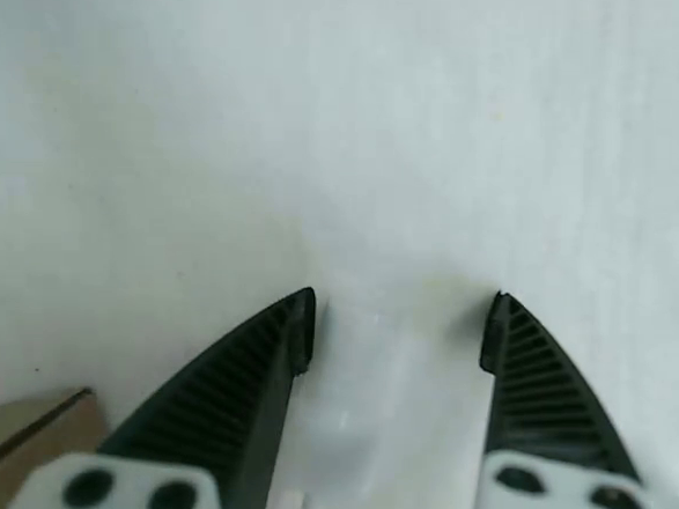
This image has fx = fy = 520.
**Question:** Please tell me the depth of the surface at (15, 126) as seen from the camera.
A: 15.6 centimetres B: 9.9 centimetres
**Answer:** A

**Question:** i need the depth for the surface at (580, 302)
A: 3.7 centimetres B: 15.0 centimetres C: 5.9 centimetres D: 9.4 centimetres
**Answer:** B

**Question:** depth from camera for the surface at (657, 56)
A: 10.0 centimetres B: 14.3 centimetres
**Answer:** B

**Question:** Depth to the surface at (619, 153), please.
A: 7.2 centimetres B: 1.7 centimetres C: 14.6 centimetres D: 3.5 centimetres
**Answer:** C

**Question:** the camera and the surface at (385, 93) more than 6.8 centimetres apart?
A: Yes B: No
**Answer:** A

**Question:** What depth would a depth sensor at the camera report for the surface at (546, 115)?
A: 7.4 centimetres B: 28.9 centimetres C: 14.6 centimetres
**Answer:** C

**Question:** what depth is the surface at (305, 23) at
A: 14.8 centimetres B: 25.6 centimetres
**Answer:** A

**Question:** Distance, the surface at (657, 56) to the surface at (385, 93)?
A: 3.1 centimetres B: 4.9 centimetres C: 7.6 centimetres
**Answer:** C

